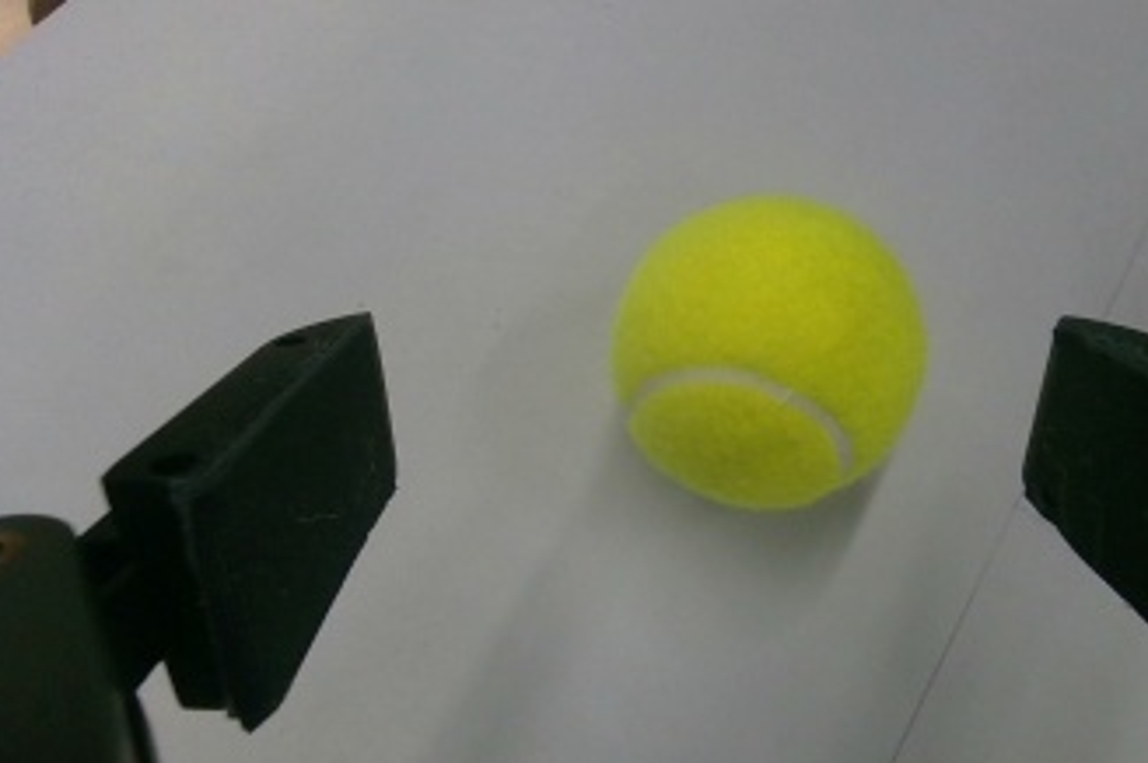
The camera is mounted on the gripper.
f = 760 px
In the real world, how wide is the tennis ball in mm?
61 mm
